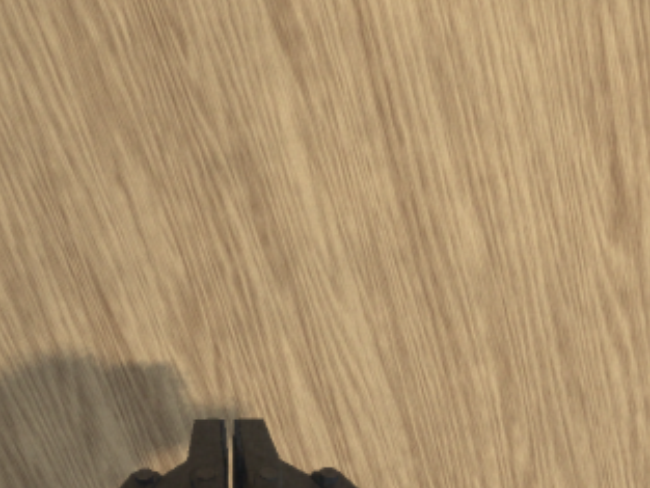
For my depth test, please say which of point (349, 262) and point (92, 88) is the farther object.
point (349, 262)
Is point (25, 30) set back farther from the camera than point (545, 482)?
no
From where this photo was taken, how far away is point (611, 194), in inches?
10.5
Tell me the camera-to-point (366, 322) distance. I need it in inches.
10.0
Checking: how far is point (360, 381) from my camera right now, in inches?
10.2
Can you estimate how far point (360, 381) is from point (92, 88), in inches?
6.9
